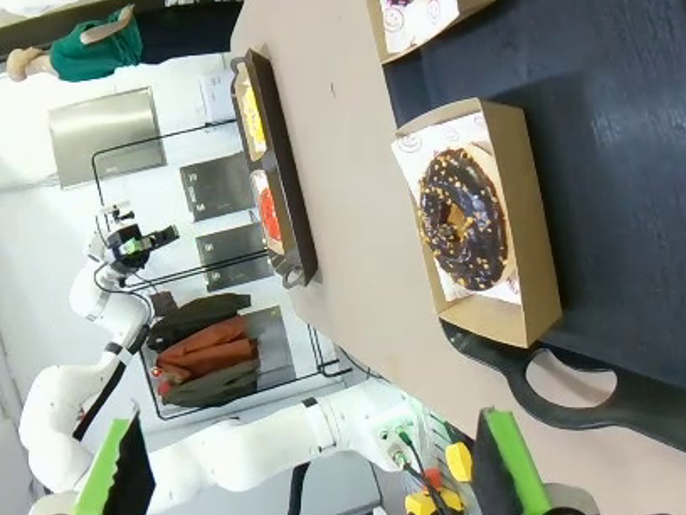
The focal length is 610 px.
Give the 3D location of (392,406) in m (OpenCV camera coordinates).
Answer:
(0.092, 0.270, 1.087)

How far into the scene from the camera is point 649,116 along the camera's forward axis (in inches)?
9.88

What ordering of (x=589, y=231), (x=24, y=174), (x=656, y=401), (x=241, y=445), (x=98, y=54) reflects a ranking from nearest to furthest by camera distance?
(x=656, y=401) → (x=589, y=231) → (x=241, y=445) → (x=98, y=54) → (x=24, y=174)

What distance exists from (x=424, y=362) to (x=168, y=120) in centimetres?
388.5

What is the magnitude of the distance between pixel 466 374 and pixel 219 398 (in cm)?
390.5

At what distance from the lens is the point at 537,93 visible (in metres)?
0.326

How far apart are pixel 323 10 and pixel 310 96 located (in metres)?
0.152

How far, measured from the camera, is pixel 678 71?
226 millimetres

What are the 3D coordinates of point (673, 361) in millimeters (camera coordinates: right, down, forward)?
(166, 51, 272)

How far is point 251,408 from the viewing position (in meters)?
4.386

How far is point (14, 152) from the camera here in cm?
384.3

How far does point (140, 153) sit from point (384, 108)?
386.5 centimetres

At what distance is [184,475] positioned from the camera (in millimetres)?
998

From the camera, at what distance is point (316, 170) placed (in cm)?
82.3

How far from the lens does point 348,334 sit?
886 millimetres

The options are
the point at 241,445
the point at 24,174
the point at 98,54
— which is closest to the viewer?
the point at 241,445

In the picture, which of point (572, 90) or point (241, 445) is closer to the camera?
point (572, 90)

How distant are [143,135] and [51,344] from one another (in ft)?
5.309

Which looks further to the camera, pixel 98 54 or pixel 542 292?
pixel 98 54

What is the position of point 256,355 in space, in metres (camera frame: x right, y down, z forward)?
(-0.608, 0.697, 4.254)

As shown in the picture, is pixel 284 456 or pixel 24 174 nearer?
pixel 284 456

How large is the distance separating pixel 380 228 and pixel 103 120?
3885 mm

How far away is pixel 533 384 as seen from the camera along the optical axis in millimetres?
396
